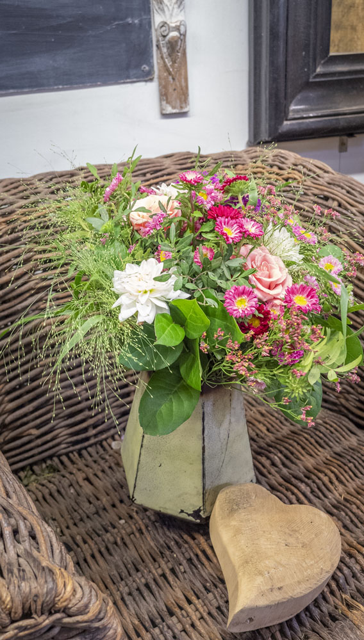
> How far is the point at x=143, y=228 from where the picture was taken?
Roughly 0.892 metres from the viewpoint.
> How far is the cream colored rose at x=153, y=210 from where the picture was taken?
Roughly 0.900 metres from the viewpoint.
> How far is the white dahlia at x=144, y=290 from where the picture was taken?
Roughly 0.804 metres from the viewpoint.
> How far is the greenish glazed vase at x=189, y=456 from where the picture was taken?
Roughly 0.963 metres from the viewpoint.
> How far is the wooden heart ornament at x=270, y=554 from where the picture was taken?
Roughly 0.905 metres from the viewpoint.
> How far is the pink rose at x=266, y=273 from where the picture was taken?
Roughly 0.839 metres from the viewpoint.
